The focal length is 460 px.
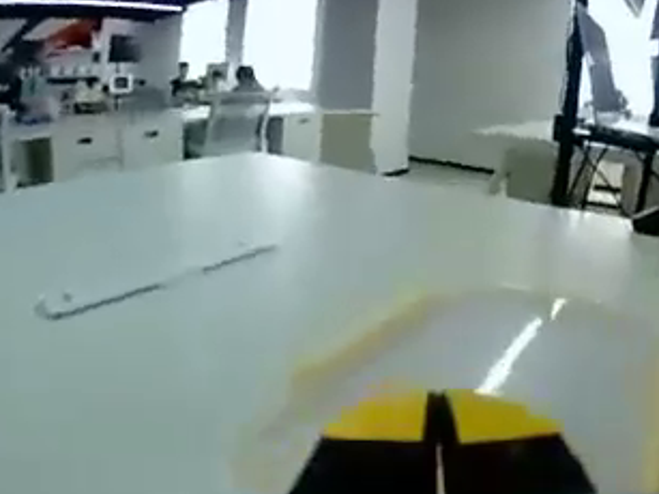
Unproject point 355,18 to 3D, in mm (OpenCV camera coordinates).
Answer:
(189, -2368, 4305)

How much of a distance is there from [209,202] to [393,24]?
13.115ft

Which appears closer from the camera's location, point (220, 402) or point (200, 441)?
point (200, 441)

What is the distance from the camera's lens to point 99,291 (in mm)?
438

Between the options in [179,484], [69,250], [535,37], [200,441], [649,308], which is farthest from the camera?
[535,37]

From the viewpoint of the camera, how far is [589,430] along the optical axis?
0.773 ft

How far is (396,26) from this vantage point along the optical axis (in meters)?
4.127

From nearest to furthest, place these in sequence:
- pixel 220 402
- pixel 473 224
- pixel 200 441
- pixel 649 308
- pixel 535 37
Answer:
pixel 200 441
pixel 220 402
pixel 649 308
pixel 473 224
pixel 535 37

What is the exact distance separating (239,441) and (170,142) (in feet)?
7.883

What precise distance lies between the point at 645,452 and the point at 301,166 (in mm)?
1143

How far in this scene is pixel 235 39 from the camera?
18.396 ft

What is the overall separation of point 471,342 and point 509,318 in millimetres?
60

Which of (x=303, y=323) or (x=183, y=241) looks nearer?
(x=303, y=323)

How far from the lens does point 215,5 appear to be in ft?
18.128

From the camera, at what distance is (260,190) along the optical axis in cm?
93.5

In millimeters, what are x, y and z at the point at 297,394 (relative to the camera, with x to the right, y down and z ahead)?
(-26, 101, 302)

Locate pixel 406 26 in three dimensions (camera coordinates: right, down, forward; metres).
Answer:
(0.722, -2.232, 4.171)

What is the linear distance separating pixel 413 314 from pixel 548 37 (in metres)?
4.737

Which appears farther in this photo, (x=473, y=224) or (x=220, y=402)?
(x=473, y=224)

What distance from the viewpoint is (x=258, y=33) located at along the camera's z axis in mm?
5580

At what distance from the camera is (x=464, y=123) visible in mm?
4773

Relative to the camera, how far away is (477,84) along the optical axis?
4578mm

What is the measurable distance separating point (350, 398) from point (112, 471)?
0.166m
